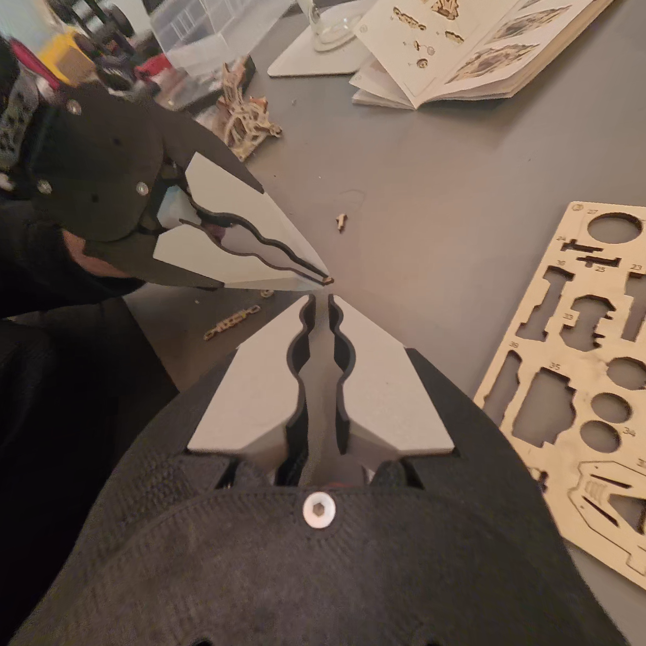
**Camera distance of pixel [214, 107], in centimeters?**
45.6 cm

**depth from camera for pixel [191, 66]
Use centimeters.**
58.6 cm

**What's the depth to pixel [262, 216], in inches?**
6.4 in

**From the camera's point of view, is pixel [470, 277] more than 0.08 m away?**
yes

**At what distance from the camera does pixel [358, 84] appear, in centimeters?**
28.5 cm

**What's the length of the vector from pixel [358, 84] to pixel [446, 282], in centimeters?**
25.5 cm

